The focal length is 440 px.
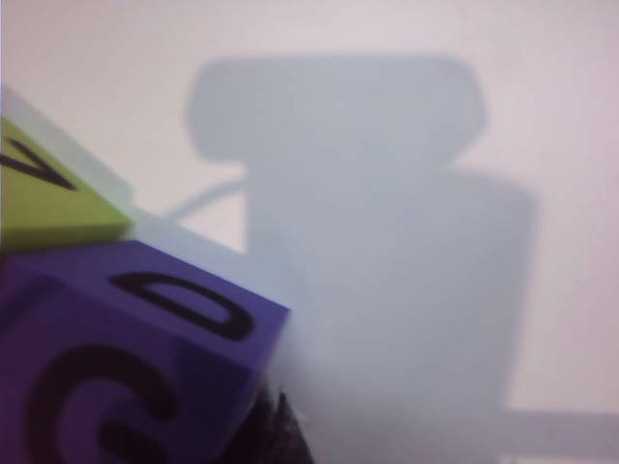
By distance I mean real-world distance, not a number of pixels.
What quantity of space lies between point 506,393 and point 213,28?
0.136 m

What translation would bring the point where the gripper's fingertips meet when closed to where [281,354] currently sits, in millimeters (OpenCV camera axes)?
(-1, 0, 36)

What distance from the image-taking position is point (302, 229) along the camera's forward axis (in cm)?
13.0

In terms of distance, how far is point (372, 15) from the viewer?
0.411 ft

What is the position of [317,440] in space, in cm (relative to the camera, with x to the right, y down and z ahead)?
(0.1, 6.3, 13.3)

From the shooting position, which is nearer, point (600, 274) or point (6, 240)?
point (6, 240)

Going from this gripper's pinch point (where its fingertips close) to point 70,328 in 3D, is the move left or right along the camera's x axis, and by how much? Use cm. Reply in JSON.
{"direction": "left", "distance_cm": 3.8}

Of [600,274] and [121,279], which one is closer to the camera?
[121,279]

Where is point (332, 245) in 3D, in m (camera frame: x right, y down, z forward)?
(0.005, 0.004, 0.130)

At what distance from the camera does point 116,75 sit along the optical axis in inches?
5.15

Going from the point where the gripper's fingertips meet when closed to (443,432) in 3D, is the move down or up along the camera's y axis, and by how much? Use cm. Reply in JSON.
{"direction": "down", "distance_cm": 2.2}

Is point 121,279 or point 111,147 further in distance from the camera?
point 111,147

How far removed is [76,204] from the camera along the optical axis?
118 mm

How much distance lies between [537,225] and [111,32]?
0.135 meters

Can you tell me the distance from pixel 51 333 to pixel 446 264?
0.099 metres

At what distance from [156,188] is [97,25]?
50 millimetres

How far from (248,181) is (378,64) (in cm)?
5.0

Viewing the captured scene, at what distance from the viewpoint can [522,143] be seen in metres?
0.125

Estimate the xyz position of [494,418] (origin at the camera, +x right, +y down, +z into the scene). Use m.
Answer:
(0.052, 0.054, 0.128)

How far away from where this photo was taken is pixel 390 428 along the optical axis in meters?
0.131

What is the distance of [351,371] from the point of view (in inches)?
5.15

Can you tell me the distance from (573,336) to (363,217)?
0.225 feet

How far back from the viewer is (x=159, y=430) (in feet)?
0.272

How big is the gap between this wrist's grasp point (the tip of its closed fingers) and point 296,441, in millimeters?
16

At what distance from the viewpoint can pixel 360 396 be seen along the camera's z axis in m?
0.131
